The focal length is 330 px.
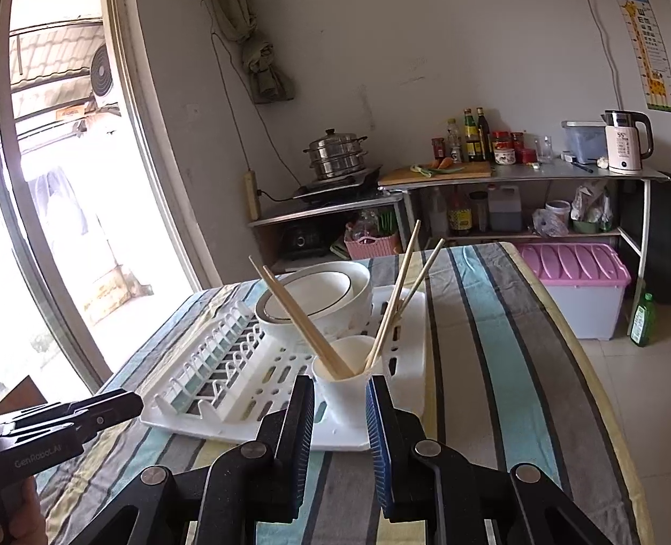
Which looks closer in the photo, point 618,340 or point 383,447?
point 383,447

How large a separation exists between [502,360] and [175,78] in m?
1.509

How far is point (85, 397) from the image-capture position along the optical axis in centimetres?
89.6

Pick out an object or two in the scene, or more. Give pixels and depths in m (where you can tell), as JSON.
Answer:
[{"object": "pink-lidded bin", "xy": [575, 271], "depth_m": 1.066}, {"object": "cup", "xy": [348, 368]}, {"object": "rack", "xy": [211, 373]}]

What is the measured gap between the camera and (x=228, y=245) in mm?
1413

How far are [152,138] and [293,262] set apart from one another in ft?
2.953

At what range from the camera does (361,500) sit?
0.716ft

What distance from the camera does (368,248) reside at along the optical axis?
1.373 metres

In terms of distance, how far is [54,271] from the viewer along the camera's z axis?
0.790 meters

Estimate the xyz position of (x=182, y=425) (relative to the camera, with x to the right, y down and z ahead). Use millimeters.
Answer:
(-184, 179, 331)

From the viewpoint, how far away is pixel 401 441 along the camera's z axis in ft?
0.262

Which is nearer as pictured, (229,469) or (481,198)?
(229,469)

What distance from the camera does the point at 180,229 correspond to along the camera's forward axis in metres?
1.284

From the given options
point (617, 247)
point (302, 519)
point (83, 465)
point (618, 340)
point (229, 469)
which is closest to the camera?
point (229, 469)

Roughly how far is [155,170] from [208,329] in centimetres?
95.7

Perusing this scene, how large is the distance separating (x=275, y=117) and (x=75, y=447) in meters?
1.878

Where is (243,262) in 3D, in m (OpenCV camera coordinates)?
(-0.429, -0.052, 1.498)

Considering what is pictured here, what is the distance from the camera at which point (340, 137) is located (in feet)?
4.515
